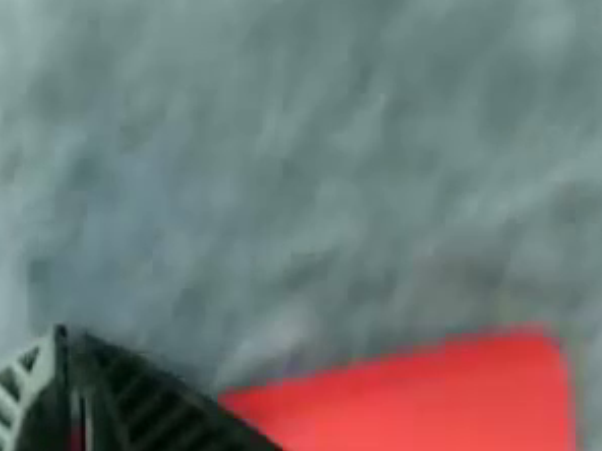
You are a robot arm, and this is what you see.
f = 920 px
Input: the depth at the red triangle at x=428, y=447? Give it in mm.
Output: 122 millimetres
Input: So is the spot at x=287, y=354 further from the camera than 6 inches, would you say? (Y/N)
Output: N
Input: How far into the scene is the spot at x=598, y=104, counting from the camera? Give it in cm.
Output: 10.6 centimetres
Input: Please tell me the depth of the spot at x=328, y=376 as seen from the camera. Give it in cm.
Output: 11.8 centimetres
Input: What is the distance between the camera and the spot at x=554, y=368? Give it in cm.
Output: 12.0 centimetres
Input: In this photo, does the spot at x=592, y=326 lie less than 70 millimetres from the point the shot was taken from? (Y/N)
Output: N
